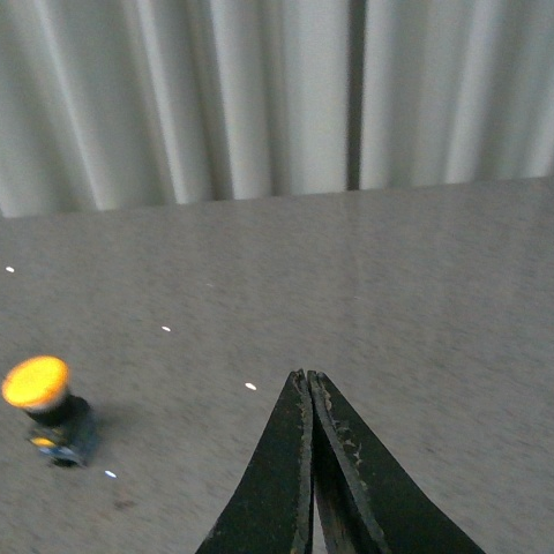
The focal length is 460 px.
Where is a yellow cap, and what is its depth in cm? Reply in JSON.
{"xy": [36, 383], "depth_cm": 28.0}
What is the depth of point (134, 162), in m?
0.635
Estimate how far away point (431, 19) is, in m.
0.512
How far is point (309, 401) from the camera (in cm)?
8.5
